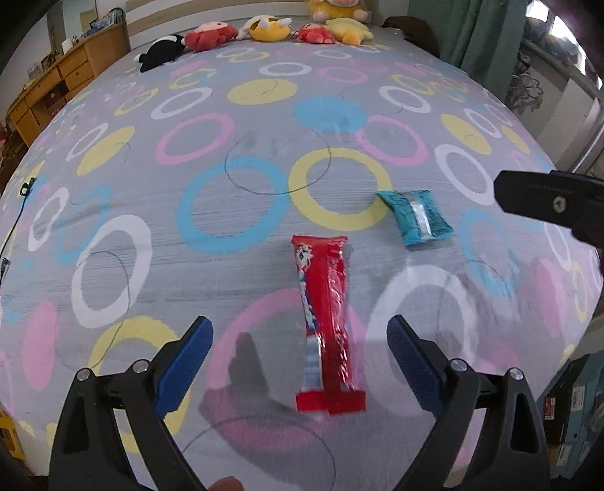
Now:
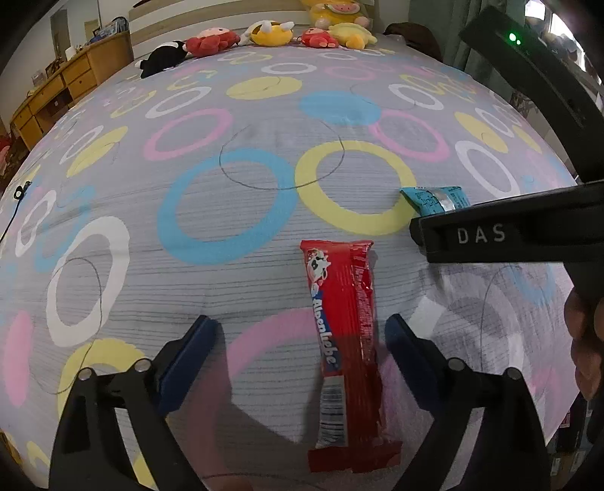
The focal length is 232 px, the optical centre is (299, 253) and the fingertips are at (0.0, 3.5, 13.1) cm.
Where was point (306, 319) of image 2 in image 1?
[295, 296]
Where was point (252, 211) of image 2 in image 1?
[254, 213]
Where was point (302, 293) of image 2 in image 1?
[293, 276]
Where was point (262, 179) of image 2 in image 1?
[261, 185]
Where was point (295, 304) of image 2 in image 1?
[287, 284]
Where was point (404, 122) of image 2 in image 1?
[388, 128]
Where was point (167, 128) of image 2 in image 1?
[174, 131]
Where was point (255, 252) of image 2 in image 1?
[256, 245]
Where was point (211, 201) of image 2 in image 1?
[220, 204]
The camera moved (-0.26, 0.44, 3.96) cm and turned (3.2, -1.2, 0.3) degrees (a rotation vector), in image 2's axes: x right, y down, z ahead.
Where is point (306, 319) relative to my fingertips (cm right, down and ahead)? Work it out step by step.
Same point in image 1: (295, 296)
Lens distortion: small
Without the rotation = (295, 296) rotated by (-3.2, 1.2, -0.3) degrees = (300, 310)
Parallax in y = 310 - 319 = -9 px, too small to triangulate
Depth by eye ≈ 11.0 cm
Right of the camera = (x - centre x) × depth / focal length = (306 - 299) × 11.0 / 232 = 0.3 cm
Down from the camera = (y - centre y) × depth / focal length = (319 - 253) × 11.0 / 232 = 3.1 cm
Offset = (right, down, depth) - fingertips = (0.3, 3.1, 11.0) - (0.0, 3.5, 13.1) = (0.3, -0.4, -2.1) cm
Between the fingers? yes
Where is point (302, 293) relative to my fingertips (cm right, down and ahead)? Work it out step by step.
Same point in image 1: (293, 276)
Lens distortion: small
Without the rotation = (293, 276) rotated by (-3.2, 1.2, -0.3) degrees = (298, 289)
Parallax in x = 298 - 302 = -4 px, too small to triangulate
Depth by eye ≈ 11.7 cm
Right of the camera = (x - centre x) × depth / focal length = (302 - 299) × 11.7 / 232 = 0.2 cm
Down from the camera = (y - centre y) × depth / focal length = (293 - 253) × 11.7 / 232 = 2.0 cm
Offset = (right, down, depth) - fingertips = (0.2, 2.0, 11.7) - (0.0, 3.5, 13.1) = (0.2, -1.5, -1.4) cm
Between the fingers? maybe
